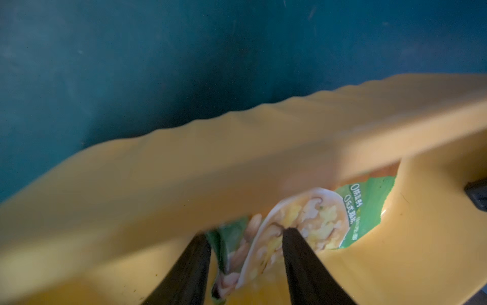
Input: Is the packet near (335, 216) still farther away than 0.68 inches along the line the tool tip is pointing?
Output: yep
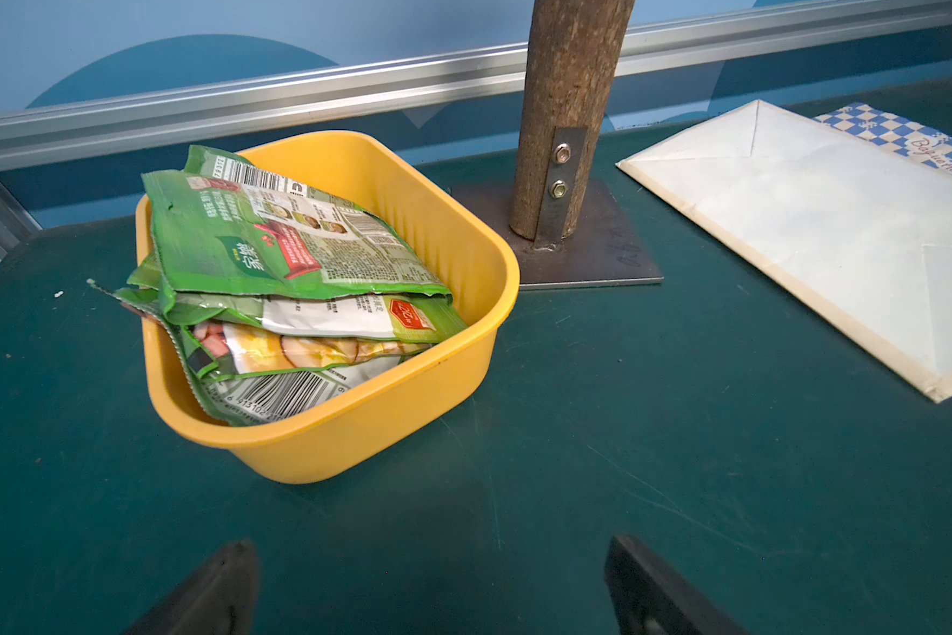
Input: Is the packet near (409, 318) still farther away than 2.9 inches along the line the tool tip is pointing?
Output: yep
